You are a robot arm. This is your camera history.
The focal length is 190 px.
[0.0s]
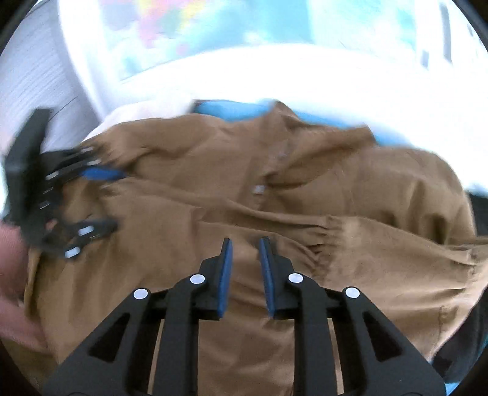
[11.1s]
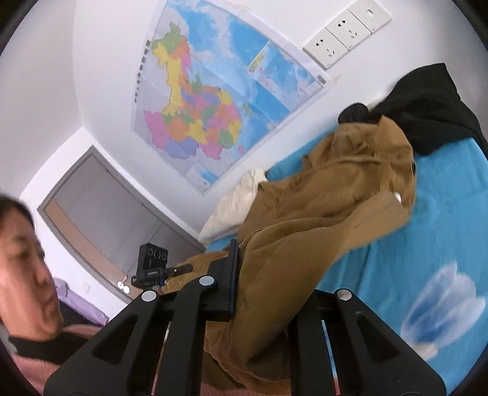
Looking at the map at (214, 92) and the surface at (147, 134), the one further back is the surface at (147, 134).
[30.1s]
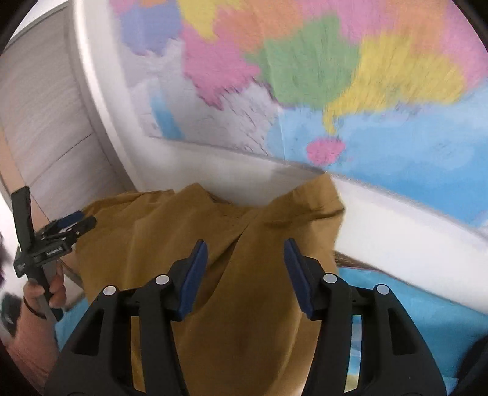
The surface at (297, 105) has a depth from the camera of 132 millimeters.
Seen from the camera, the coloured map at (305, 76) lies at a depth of 110 millimeters.
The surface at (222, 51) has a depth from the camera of 138 millimeters.
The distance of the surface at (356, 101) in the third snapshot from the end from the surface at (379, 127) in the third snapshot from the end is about 52 millimeters.
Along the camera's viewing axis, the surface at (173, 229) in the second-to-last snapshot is 1656 millimeters out.
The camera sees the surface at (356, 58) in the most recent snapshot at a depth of 77 millimeters.
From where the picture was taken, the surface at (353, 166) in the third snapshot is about 131 millimeters away.
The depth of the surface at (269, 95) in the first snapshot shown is 300 millimeters.
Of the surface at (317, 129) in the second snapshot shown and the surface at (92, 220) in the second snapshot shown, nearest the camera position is the surface at (317, 129) in the second snapshot shown.
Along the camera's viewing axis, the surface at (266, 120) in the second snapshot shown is 542 millimeters out.
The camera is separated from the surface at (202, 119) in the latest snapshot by 233 millimeters.
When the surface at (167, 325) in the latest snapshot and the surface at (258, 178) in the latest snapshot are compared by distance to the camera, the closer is the surface at (167, 325) in the latest snapshot.
